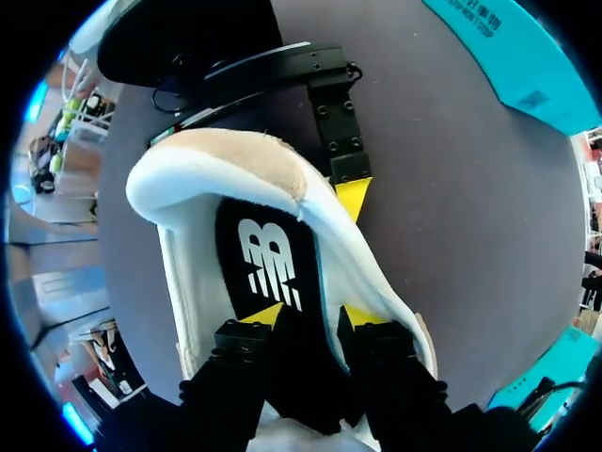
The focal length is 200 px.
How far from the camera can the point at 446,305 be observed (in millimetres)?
137

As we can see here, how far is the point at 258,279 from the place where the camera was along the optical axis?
0.113 metres

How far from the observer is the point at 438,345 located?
0.451ft

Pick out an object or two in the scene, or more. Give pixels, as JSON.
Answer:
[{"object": "black insole", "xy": [262, 255]}]

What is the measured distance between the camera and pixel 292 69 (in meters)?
0.069

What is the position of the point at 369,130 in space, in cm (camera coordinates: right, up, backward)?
(4.4, 8.1, -14.1)

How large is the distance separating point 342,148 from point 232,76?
0.066 metres

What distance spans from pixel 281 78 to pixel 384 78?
0.126 m

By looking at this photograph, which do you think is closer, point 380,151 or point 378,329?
point 378,329

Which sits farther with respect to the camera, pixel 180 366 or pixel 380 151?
pixel 180 366

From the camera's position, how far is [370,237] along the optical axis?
0.144 m

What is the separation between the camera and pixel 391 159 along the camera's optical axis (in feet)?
0.457

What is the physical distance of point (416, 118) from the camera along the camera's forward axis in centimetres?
13.5

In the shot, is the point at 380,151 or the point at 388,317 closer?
the point at 388,317

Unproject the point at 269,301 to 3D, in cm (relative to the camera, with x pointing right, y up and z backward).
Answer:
(-2.7, -4.3, -11.3)

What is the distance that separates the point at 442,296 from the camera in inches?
5.39

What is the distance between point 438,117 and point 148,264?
1.130 ft

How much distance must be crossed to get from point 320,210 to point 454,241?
0.134 meters
